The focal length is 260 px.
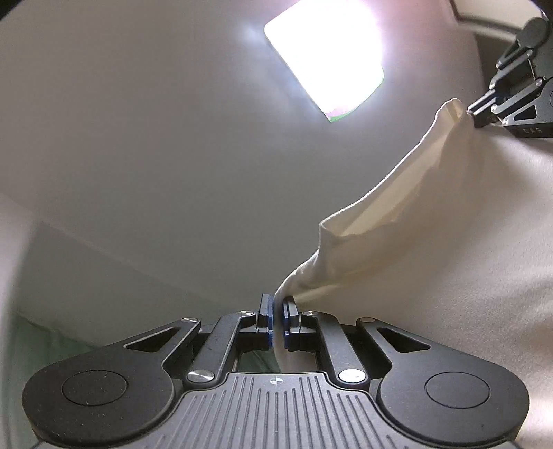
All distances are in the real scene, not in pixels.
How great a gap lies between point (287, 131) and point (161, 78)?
1.467ft

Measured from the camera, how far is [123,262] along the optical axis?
0.79 m

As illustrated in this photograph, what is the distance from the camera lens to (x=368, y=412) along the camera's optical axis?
0.160 ft

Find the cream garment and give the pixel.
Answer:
(432,235)

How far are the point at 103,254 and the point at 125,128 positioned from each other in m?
0.42

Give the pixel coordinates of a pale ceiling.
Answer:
(156, 121)

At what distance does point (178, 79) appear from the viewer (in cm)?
60.5

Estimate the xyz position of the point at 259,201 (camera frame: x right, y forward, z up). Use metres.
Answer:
(-0.054, 0.909, 0.138)

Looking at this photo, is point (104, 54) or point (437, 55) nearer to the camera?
point (104, 54)

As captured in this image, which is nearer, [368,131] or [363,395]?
[363,395]

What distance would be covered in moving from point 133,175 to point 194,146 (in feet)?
0.67

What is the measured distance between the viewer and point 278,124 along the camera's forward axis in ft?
2.63

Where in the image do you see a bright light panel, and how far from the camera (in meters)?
[325, 59], 0.674 meters

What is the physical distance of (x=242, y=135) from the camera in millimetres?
775

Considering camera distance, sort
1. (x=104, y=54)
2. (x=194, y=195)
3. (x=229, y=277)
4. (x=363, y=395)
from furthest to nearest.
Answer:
(x=229, y=277) → (x=194, y=195) → (x=104, y=54) → (x=363, y=395)

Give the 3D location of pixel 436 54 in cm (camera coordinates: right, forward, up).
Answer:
(76.5, 81.9, 88.4)

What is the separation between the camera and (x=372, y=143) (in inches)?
37.97

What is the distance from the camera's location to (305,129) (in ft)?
2.78

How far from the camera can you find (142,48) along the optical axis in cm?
50.9

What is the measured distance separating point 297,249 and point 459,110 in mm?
935
